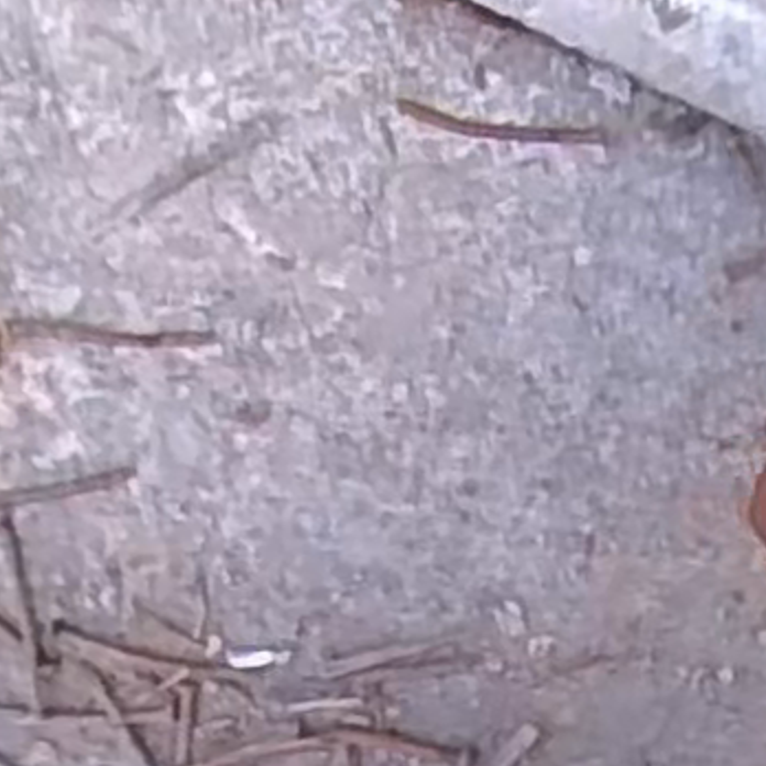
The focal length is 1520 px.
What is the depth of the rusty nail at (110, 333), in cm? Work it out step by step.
Edge pixels: (4, 326), (214, 343)
Physical size ≈ 7.4 cm
Size in pixels = √((214 - 4)² + (343 - 326)²) = 211 px
Depth = focal length × physical size / size in pixels = 1520 × 7.4 / 211 = 53.3 cm
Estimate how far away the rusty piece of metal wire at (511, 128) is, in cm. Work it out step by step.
Edge pixels: (398, 112), (608, 144)
Physical size ≈ 7.1 cm
Size in pixels = √((608 - 398)² + (144 - 112)²) = 212 px
Depth = focal length × physical size / size in pixels = 1520 × 7.1 / 212 = 50.9 cm
